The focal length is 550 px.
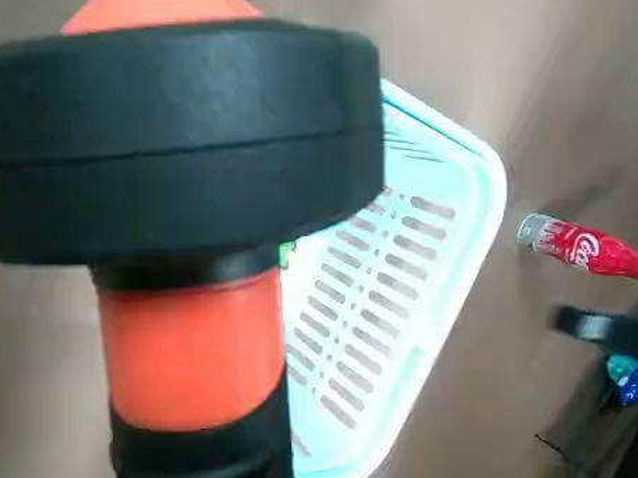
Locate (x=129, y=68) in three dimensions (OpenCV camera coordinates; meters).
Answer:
(-0.023, -0.020, 0.065)

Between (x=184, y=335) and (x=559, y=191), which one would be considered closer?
(x=184, y=335)

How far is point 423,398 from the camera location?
793mm

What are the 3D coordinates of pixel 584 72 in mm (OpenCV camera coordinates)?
(343, -214, 762)

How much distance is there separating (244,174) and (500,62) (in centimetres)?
66.8

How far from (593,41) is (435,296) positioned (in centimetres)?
47.3

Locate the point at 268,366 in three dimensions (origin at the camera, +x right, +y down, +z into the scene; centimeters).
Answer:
(-0.9, 2.2, 9.4)

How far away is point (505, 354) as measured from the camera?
2.862ft

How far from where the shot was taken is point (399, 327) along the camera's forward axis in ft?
1.643

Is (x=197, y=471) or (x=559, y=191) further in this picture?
(x=559, y=191)

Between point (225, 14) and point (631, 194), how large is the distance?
38.29 inches

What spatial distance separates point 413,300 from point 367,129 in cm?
42.5

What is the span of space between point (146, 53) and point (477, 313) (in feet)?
2.570

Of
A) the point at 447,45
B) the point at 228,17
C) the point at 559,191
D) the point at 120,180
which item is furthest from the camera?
the point at 559,191

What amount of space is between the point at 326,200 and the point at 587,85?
80.2 centimetres

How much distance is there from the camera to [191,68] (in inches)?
2.61

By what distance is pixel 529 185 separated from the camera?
77.2 cm

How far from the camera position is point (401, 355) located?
494 millimetres

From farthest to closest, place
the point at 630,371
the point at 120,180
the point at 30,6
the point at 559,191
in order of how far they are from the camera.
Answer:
the point at 630,371 > the point at 559,191 > the point at 30,6 > the point at 120,180

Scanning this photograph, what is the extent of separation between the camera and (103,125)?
6.5 cm

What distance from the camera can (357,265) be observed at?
0.550 meters

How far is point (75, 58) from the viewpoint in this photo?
0.065 m
